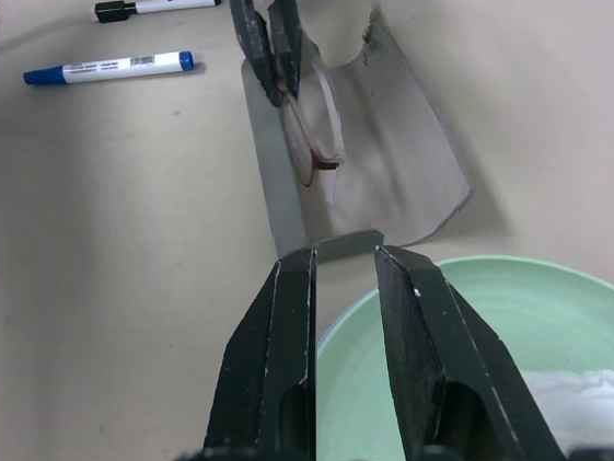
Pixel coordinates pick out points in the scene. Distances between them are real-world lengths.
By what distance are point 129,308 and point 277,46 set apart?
0.141 meters

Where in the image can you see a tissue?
(591, 395)

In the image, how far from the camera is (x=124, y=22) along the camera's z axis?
288mm

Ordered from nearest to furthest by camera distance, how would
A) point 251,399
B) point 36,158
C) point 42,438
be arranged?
point 251,399 → point 42,438 → point 36,158

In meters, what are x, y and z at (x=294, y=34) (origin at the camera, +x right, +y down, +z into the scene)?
(-0.005, -0.090, 0.194)

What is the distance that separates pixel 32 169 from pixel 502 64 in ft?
0.955

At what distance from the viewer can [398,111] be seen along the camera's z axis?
0.244 metres

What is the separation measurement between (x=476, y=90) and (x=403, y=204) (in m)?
0.093

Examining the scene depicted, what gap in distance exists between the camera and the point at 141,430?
0.177 m

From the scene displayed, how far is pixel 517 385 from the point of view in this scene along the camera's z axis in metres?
0.062

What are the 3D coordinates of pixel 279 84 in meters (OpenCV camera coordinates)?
(-0.013, -0.069, 0.201)

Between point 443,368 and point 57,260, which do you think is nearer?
point 443,368

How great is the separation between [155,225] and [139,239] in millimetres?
11

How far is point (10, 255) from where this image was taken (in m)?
0.217

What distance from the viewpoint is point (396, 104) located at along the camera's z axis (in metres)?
0.246

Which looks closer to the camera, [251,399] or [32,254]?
[251,399]

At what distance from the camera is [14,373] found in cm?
18.9

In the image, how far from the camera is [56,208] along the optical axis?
8.99 inches
